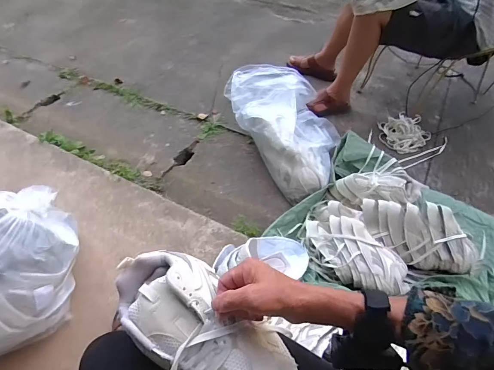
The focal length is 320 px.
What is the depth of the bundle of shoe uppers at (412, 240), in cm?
77.1
